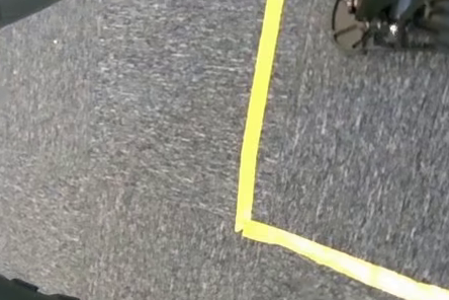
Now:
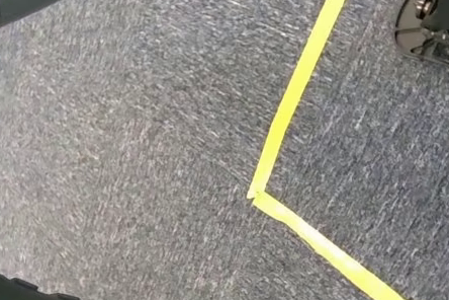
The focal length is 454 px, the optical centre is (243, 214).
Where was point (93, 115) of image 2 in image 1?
[65, 198]
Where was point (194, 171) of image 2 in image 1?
[177, 222]
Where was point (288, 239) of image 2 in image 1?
[286, 259]
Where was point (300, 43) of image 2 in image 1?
[249, 72]
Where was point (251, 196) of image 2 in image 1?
[239, 228]
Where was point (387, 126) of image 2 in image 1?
[351, 122]
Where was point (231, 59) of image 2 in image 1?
[187, 106]
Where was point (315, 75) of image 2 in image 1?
[270, 97]
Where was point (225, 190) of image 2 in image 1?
[211, 230]
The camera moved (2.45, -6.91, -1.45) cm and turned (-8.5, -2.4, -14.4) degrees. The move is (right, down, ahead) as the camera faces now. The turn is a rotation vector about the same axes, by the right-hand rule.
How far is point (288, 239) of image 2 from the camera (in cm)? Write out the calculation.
Match in image 1: (286, 259)
Lens distortion: small
Without the rotation = (286, 259) rotated by (8.5, 2.4, 14.4) degrees = (301, 204)
Shift in y = 204 − 239 = -35 px
Pixels from centre = 204 − 214 = -10 px
Depth = (focal length × move down − pixels from centre × move ahead) / shift = (454 × (-6.91) − (-10) × (-1.45)) / (-35) = (-3137.14 − 14.5) / (-35) = -3151.64 / (-35) = 90.0 cm
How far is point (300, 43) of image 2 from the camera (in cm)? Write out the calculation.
Match in image 1: (249, 72)
Lens distortion: small
Without the rotation = (249, 72) rotated by (8.5, 2.4, 14.4) degrees = (315, 3)
Shift in y = 3 − 43 = -40 px
Pixels from centre = 3 − 214 = -211 px
Depth = (focal length × move down − pixels from centre × move ahead) / shift = (454 × (-6.91) − (-211) × (-1.45)) / (-40) = (-3137.14 − 305.95) / (-40) = -3443.09 / (-40) = 86.1 cm
